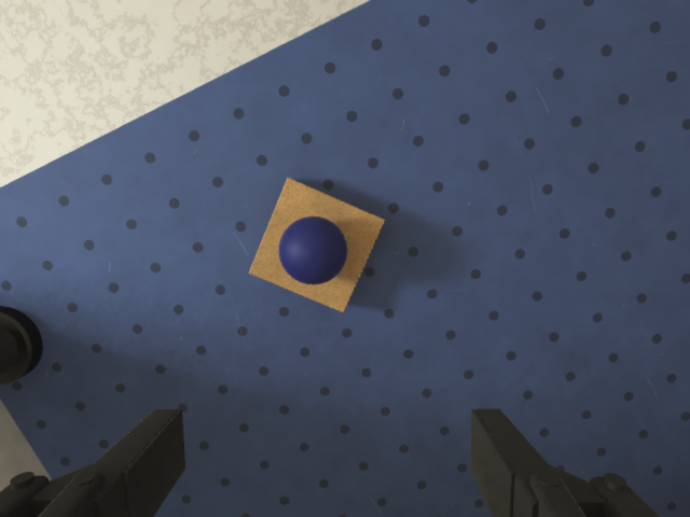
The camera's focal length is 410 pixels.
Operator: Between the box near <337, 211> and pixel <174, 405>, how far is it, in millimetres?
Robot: Best guess: 311 millimetres.
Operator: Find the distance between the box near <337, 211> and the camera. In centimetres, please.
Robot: I'd estimate 42.2 centimetres.
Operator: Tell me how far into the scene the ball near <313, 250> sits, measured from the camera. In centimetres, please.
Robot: About 36.1 centimetres.
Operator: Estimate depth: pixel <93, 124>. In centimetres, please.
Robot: 124.9 centimetres, roughly.
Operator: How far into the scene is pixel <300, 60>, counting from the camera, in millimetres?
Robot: 434 millimetres, roughly.
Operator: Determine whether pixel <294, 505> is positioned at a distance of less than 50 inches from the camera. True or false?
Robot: True
